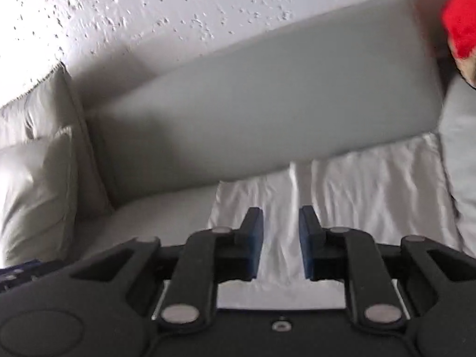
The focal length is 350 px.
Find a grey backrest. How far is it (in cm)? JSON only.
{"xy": [350, 79], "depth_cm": 63.6}
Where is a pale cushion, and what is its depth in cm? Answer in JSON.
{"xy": [22, 219], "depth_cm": 69.7}
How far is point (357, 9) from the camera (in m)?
0.620
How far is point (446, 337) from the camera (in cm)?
4.7
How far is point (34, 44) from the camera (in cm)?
94.5
